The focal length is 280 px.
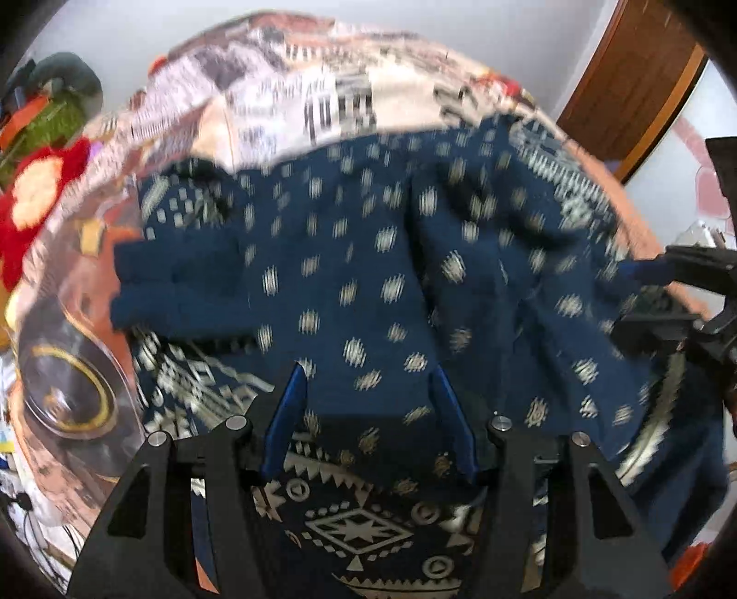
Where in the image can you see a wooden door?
(636,69)

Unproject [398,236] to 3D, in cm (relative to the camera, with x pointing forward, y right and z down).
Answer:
(15.4, 1.6, -3.4)

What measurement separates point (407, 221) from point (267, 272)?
0.286 ft

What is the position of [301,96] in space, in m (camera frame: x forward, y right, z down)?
(0.263, -0.081, -0.233)

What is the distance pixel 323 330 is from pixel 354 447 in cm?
5.9

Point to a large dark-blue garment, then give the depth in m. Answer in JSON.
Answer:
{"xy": [369, 258], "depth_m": 0.153}

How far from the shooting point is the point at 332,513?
10.7cm

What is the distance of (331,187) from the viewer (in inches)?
7.31

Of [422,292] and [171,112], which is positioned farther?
[171,112]

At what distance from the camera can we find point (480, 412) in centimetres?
7.7

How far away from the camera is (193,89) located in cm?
30.5

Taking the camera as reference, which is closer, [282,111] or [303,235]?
[303,235]

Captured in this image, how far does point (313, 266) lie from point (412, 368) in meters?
0.080

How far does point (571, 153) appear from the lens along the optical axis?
220 millimetres

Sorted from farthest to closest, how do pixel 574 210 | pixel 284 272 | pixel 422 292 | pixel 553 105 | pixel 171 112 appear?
pixel 553 105 > pixel 171 112 > pixel 574 210 > pixel 284 272 > pixel 422 292

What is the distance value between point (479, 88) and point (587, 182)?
301 millimetres

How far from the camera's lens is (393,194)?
0.541 feet

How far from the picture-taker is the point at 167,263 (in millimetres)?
170

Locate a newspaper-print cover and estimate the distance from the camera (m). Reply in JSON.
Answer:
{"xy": [323, 102], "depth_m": 0.265}

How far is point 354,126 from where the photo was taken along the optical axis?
0.891 ft
